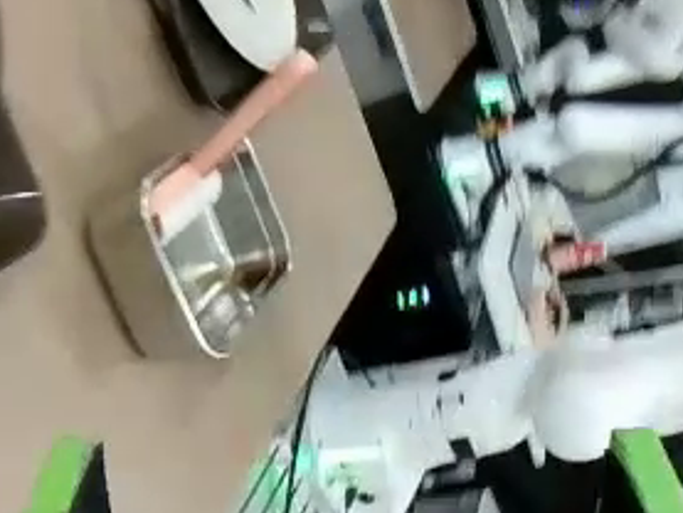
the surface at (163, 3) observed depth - 0.70 metres
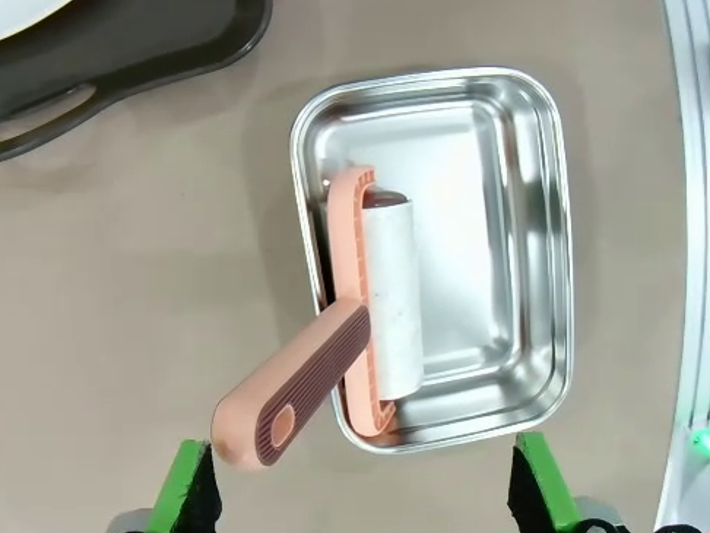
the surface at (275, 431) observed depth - 0.15 metres
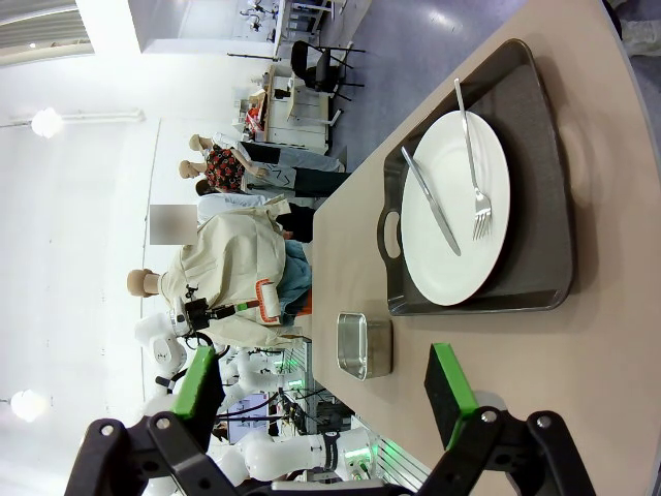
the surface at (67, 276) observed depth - 3.93 metres
